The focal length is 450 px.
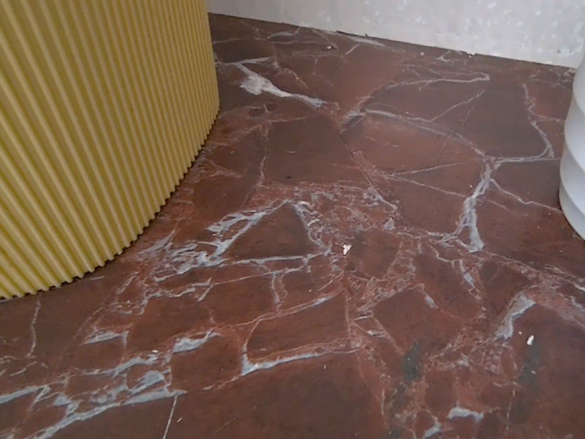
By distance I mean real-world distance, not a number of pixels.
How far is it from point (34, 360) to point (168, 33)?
15.0 centimetres

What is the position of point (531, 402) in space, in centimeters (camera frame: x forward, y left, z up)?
(16.8, -10.0, -7.3)

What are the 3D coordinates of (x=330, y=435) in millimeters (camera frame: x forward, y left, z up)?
(173, -16, -78)

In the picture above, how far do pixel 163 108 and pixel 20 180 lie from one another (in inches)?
3.00

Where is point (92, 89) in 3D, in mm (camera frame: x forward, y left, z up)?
(205, 73, 47)

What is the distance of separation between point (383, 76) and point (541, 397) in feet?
0.857

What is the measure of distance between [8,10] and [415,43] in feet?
1.016

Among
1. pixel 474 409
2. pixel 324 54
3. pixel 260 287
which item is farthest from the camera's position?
pixel 324 54

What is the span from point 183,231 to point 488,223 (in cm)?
16.5

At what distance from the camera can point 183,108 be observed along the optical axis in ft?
0.904

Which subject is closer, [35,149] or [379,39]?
[35,149]

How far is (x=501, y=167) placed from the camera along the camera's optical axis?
0.271 meters

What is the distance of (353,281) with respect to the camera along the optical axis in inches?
8.71

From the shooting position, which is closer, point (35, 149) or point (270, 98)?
point (35, 149)

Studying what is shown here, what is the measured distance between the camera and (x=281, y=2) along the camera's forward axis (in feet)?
1.375

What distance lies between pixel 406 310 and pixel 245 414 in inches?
3.15

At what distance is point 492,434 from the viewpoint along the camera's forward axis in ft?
0.533

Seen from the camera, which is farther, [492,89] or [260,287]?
[492,89]

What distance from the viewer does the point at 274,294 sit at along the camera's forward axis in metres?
0.222

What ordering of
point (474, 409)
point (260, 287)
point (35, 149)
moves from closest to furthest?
1. point (474, 409)
2. point (35, 149)
3. point (260, 287)

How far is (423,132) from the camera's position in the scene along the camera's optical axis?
30.2cm

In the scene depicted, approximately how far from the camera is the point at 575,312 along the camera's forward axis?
7.60 inches

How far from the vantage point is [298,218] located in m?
0.255
